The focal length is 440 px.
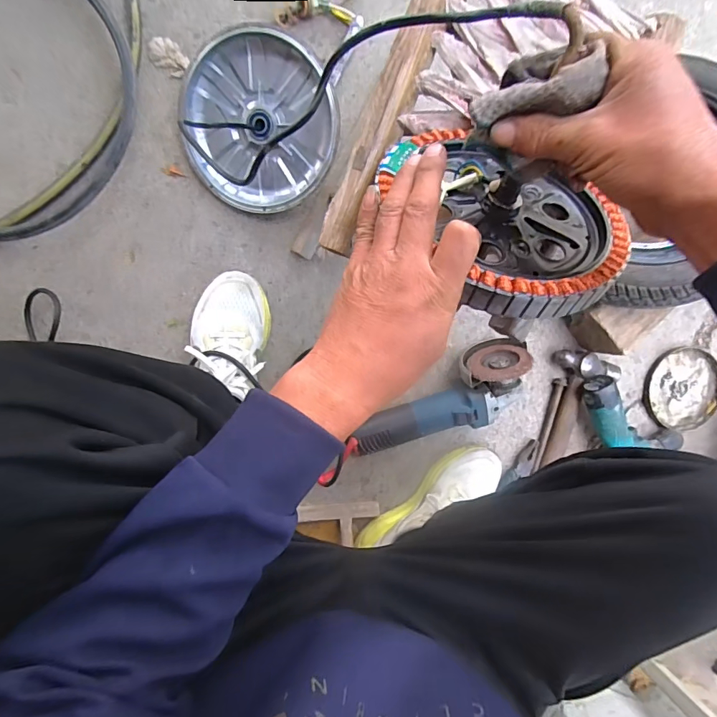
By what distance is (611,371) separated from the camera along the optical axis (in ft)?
2.362

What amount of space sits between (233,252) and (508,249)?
0.438m

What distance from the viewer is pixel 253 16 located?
0.624 m

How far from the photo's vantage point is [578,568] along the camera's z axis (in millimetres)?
364

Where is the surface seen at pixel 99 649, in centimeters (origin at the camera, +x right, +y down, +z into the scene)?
(-12.7, 14.2, 21.7)

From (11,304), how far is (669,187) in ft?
2.456

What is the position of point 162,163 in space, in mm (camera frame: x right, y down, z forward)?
(-276, -274, 623)

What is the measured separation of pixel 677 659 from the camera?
872 mm

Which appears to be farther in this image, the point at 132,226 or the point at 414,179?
the point at 132,226

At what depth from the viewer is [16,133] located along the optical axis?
594 mm

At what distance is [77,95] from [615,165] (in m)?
0.677

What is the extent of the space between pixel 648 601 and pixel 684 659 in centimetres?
77.0

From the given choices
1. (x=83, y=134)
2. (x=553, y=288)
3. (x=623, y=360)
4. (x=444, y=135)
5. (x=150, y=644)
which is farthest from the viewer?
(x=623, y=360)

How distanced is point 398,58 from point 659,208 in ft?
0.773

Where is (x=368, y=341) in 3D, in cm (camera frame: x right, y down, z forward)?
(0.6, -1.1, 27.7)

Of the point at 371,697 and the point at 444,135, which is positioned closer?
the point at 371,697

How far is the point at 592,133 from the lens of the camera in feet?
0.809

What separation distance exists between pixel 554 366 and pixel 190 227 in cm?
60.8

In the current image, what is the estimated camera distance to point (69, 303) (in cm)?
61.8

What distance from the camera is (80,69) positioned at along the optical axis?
591 mm

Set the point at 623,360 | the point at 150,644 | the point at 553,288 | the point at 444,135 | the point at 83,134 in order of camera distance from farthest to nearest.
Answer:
1. the point at 623,360
2. the point at 83,134
3. the point at 444,135
4. the point at 553,288
5. the point at 150,644

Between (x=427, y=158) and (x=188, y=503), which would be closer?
(x=188, y=503)

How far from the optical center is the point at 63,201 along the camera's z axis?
1.884ft
